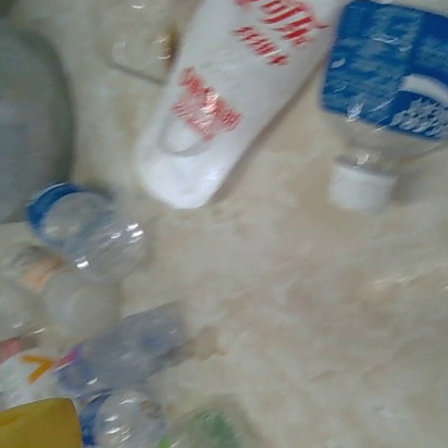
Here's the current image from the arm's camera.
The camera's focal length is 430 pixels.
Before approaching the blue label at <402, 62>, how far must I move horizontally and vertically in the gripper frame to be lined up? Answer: It's 1.8 in to the right and 2.7 in up in the gripper's frame.
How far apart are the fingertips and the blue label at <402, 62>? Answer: That's about 5.7 in.
